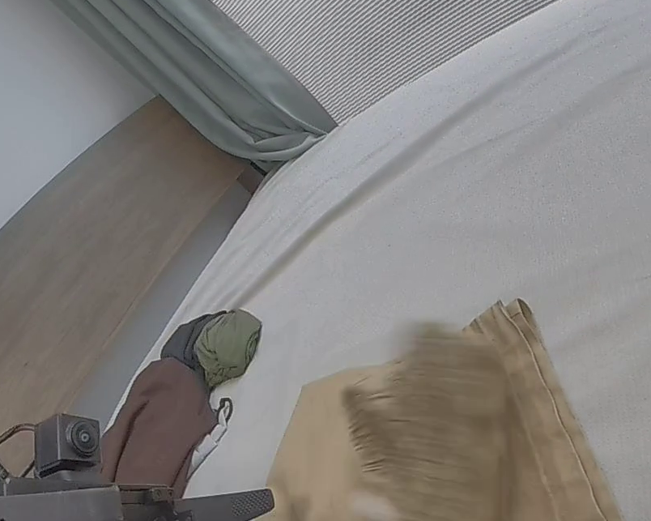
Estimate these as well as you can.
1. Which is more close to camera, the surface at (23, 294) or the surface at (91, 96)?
Closer: the surface at (23, 294)
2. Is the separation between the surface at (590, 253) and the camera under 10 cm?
nope
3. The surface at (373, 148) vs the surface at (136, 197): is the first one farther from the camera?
nope
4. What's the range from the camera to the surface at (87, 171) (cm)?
Roughly 112.3 cm from the viewpoint.
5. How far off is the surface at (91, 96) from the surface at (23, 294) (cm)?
My estimate is 68.6 cm.
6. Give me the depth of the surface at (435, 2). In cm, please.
107.9 cm or so.
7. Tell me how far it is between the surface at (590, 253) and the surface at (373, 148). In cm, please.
Estimated: 62.6 cm.
